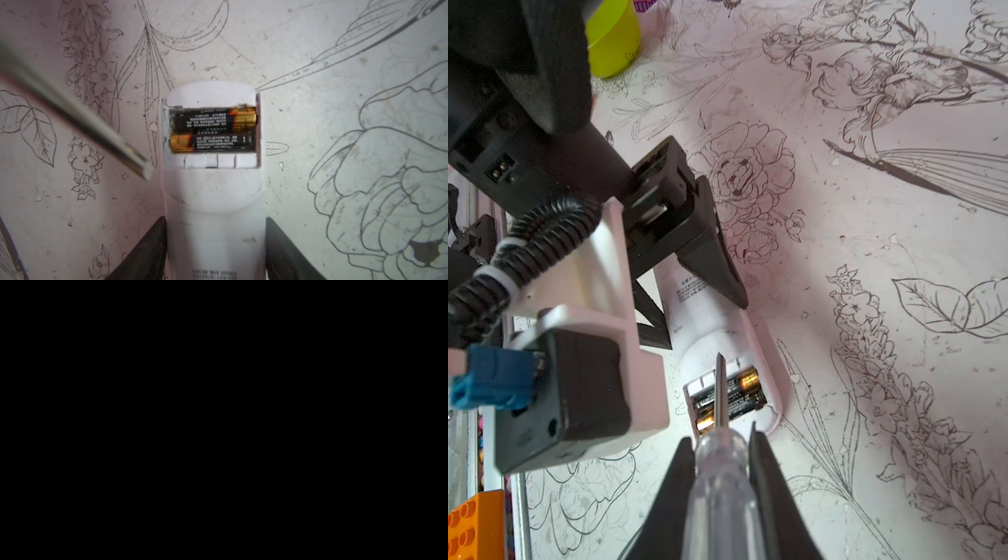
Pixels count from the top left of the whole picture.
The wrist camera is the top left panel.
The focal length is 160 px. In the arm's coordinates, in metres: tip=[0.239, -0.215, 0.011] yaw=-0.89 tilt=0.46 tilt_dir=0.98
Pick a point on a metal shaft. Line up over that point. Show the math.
Metal shaft: pixel (72, 116)
Going straight down, the gripper lands at: (214, 228)
Error right in the picture ≈ -0.098 m
Error up in the picture ≈ 0.064 m
Picture right, in the arm's axes = (cos(yaw), sin(yaw)) = (cos(-0.89), sin(-0.89)) = (0.629, -0.777)
Picture up, in the arm's axes = (-sin(yaw), cos(yaw)) = (0.777, 0.629)
Move = error right × picture right + error up × picture up = -0.098 × (0.629, -0.777) + 0.064 × (0.777, 0.629) = (-0.012, 0.116) m
New position = tip + move = (0.239, -0.215) + (-0.012, 0.116) = (0.227, -0.099) m
Length of the move = √((-0.012)² + 0.116²) = 0.117 m
Lined up already (within 0.02 m)? 0.117 ≥ 0.02, so no
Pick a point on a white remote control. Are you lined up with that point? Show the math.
White remote control: pixel (213, 193)
Going straight down, the gripper lands at: (214, 228)
Error right in the picture ≈ 0.002 m
Error up in the picture ≈ 0.027 m
Picture right, in the arm's axes = (cos(yaw), sin(yaw)) = (cos(-0.89), sin(-0.89)) = (0.629, -0.777)
Picture up, in the arm's axes = (-sin(yaw), cos(yaw)) = (0.777, 0.629)
Move = error right × picture right + error up × picture up = 0.002 × (0.629, -0.777) + 0.027 × (0.777, 0.629) = (0.022, 0.015) m
New position = tip + move = (0.239, -0.215) + (0.022, 0.015) = (0.261, -0.200) m
Length of the move = √(0.022² + 0.015²) = 0.027 m
Lined up (within 0.02 m)? 0.027 ≥ 0.02, so no
